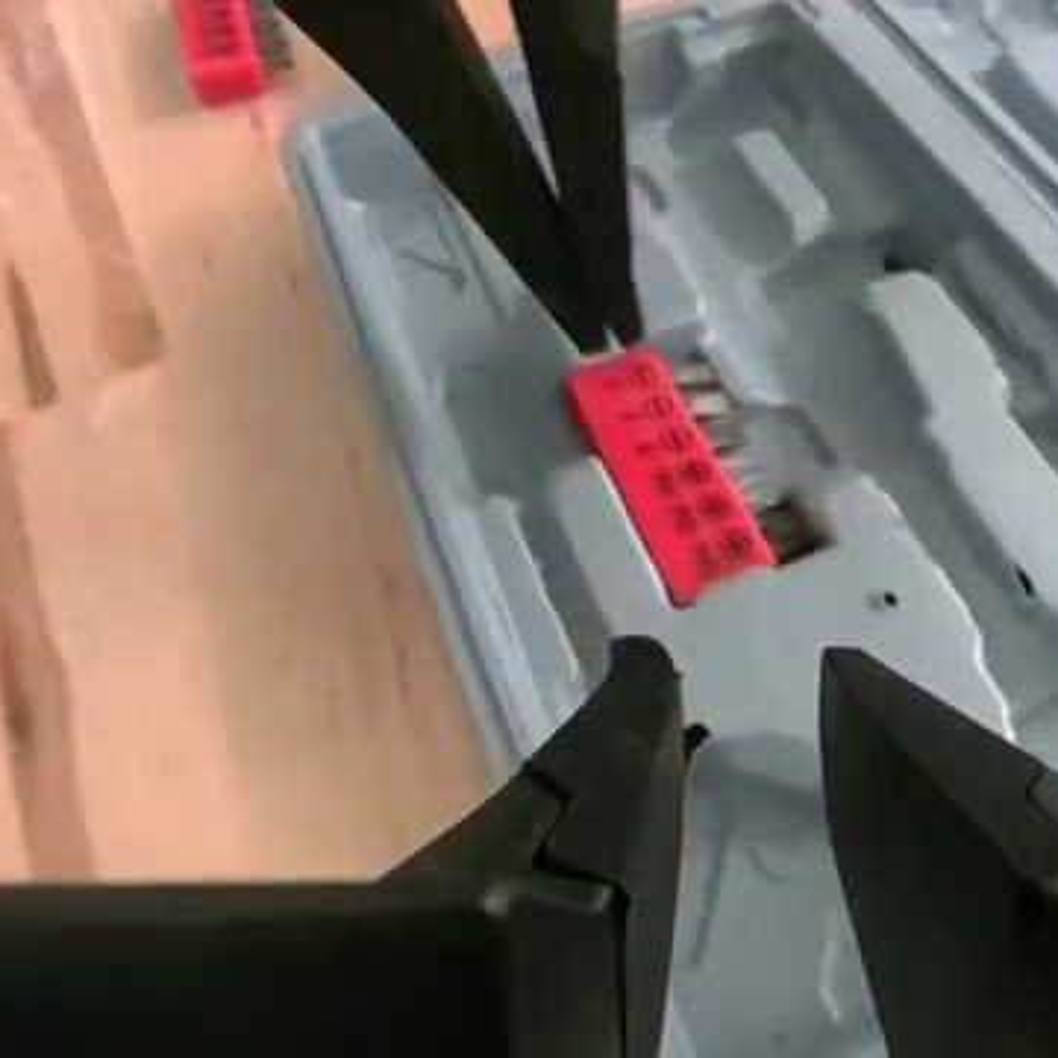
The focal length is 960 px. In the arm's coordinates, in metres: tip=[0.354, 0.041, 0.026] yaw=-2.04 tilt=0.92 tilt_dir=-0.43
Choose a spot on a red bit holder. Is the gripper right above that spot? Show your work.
Red bit holder: pixel (233, 48)
Where the gripper would land: (758, 766)
Gap right in the picture ≈ -0.126 m
Gap up in the picture ≈ 0.194 m
Picture right, in the arm's axes = (cos(yaw), sin(yaw)) = (cos(-2.04), sin(-2.04)) = (-0.452, -0.892)
Picture up, in the arm's axes = (-sin(yaw), cos(yaw)) = (0.892, -0.452)
Move = gap right · picture right + gap up · picture up = -0.126 · (-0.452, -0.892) + 0.194 · (0.892, -0.452) = (0.230, 0.025) m
Goal = tip + move = (0.354, 0.041) + (0.230, 0.025) = (0.584, 0.066) m
Distance to move = √(0.230² + 0.025²) = 0.231 m
Lined up (within 0.02 m)? 0.231 ≥ 0.02, so no
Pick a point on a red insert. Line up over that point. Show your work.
Red insert: pixel (689, 512)
Where the gripper would land: (758, 766)
Gap right in the picture ≈ -0.010 m
Gap up in the picture ≈ 0.041 m
Picture right, in the arm's axes = (cos(yaw), sin(yaw)) = (cos(-2.04), sin(-2.04)) = (-0.452, -0.892)
Picture up, in the arm's axes = (-sin(yaw), cos(yaw)) = (0.892, -0.452)
Move = gap right · picture right + gap up · picture up = -0.010 · (-0.452, -0.892) + 0.041 · (0.892, -0.452) = (0.041, -0.010) m
Goal = tip + move = (0.354, 0.041) + (0.041, -0.010) = (0.395, 0.031) m
Distance to move = √(0.041² + (-0.010)²) = 0.042 m
Lined up before moving (within 0.02 m)? 0.042 ≥ 0.02, so no
